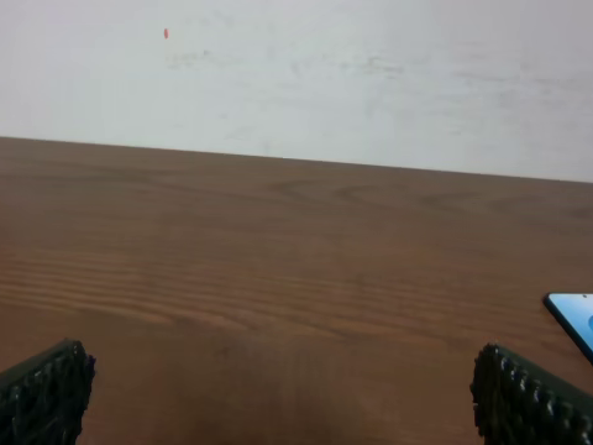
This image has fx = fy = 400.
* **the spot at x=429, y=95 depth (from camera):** 56.1 centimetres
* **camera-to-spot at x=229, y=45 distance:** 53.4 centimetres
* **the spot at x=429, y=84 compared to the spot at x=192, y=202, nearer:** the spot at x=192, y=202
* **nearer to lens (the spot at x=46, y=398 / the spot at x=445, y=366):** the spot at x=46, y=398
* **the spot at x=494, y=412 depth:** 8.7 centimetres
